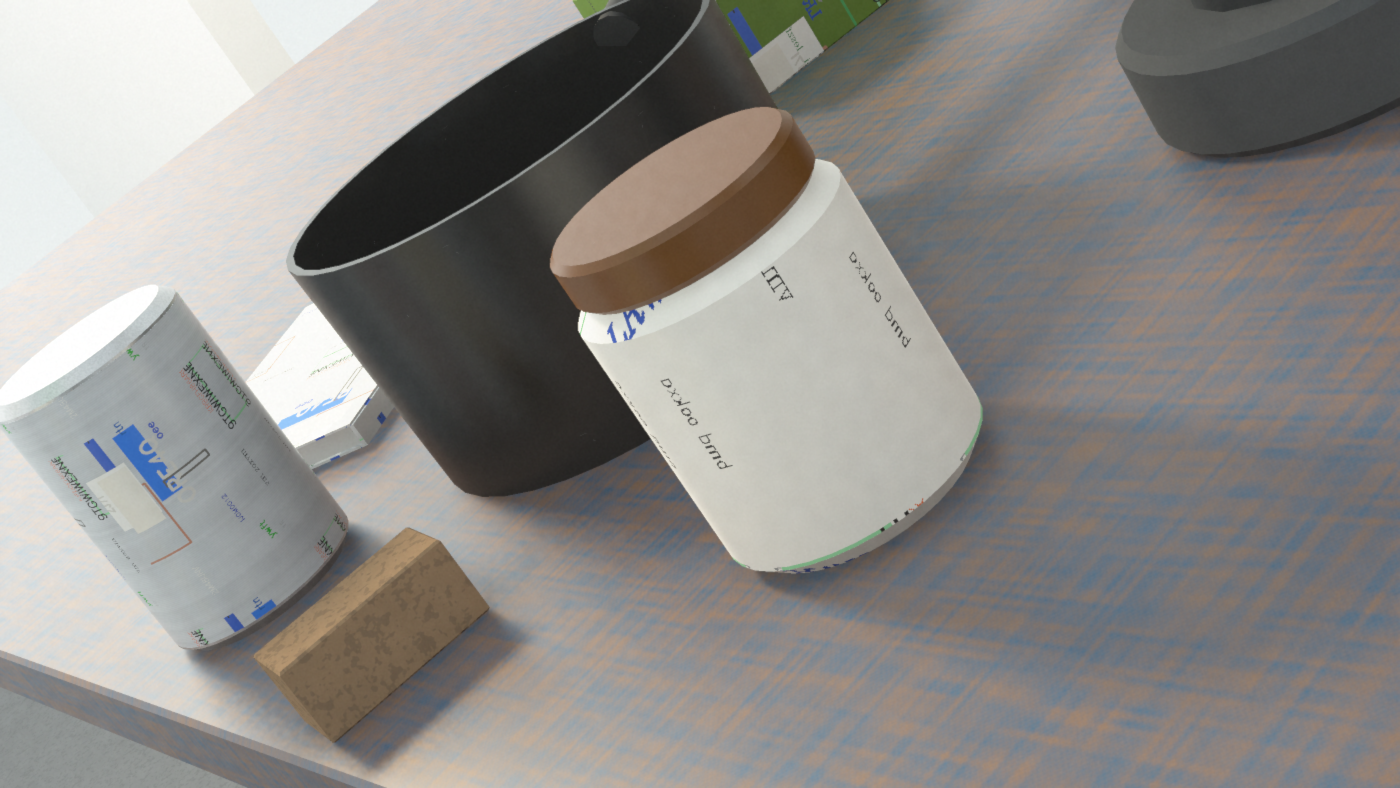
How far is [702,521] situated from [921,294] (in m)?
0.106

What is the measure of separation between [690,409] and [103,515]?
0.279 m

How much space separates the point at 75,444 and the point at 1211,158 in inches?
14.60

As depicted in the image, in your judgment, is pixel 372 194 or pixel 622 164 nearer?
pixel 622 164

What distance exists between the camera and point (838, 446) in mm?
522

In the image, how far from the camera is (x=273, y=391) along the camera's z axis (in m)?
0.940

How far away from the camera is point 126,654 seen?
79.2 cm

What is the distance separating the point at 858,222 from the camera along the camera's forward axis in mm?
528

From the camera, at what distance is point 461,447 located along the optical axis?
2.322ft

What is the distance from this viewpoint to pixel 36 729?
11.530 feet

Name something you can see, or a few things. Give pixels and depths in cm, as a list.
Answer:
- pot (484, 268): 65.8 cm
- can (174, 469): 71.1 cm

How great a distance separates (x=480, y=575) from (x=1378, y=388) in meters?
0.297

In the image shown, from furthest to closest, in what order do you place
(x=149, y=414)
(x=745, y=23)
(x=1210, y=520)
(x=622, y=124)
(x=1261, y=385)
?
(x=745, y=23) → (x=149, y=414) → (x=622, y=124) → (x=1261, y=385) → (x=1210, y=520)

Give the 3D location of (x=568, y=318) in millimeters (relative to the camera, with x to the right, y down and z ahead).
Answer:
(-41, -23, 665)

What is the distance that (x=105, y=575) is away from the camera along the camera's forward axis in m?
0.891

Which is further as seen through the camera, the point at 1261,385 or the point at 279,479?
the point at 279,479

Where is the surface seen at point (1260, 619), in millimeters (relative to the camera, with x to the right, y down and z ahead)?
(111, 45, 427)

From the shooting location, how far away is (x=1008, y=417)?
559 mm
